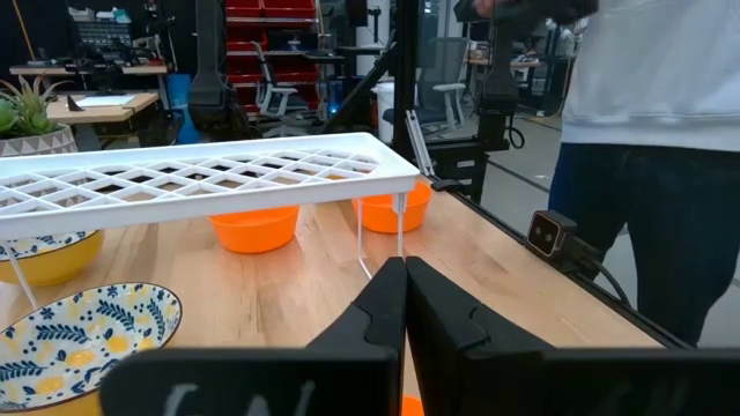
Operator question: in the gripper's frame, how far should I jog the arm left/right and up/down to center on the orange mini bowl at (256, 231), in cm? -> 14.9 centimeters to the left; 11.6 centimeters down
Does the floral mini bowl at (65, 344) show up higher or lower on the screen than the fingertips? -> lower
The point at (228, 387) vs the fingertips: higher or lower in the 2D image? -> lower
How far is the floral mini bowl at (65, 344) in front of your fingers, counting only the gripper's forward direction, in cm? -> ~13.4 centimeters
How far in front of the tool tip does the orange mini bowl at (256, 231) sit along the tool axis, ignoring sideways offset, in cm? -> ~30.8 centimeters
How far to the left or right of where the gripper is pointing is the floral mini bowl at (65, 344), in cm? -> 24.7 centimeters to the left
